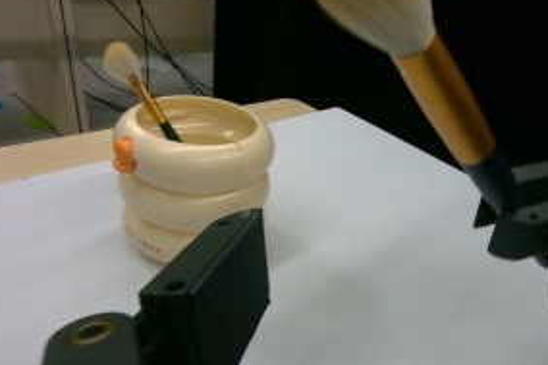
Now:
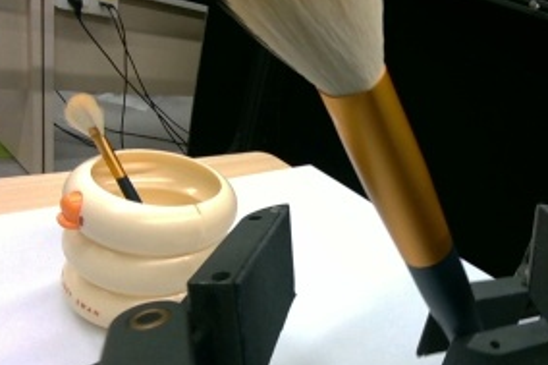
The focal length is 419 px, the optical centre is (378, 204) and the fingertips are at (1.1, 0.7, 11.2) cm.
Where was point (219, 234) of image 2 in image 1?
[259, 172]
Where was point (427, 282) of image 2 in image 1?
[478, 175]
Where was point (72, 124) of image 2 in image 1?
[111, 74]
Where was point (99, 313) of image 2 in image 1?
[160, 250]
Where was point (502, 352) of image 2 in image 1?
[540, 221]
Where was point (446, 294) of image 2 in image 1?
[494, 181]
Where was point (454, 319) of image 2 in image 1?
[501, 198]
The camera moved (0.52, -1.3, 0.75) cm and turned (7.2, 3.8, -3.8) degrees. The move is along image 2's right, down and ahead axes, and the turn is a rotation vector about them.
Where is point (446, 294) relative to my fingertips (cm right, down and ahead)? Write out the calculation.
In image 1: (494, 181)
Lens distortion: small
Corrected for the turn = (494, 181) rotated by (-7.2, -3.8, 3.8) degrees = (464, 240)
Shift in y = 240 − 294 = -54 px
Pixels from centre = 240 − 204 = 36 px
Depth = (focal length × move down − pixels from centre × move ahead) ÷ shift = (419 × (-1.3) − 36 × 0.75) ÷ (-54) = (-544.7 − 27) ÷ (-54) = -571.7 ÷ (-54) = 10.6 cm
Right of the camera = (x − centre x) × depth ÷ focal length = (446 − 378) × 10.6 ÷ 419 = 1.7 cm
Down from the camera = (y − centre y) × depth ÷ focal length = (294 − 204) × 10.6 ÷ 419 = 2.3 cm
Offset = (right, down, depth) − fingertips = (1.7, 2.3, 10.6) − (1.1, 0.7, 11.2) = (0.6, 1.6, -0.6) cm
If I closed now, would that point be between the fingertips? maybe
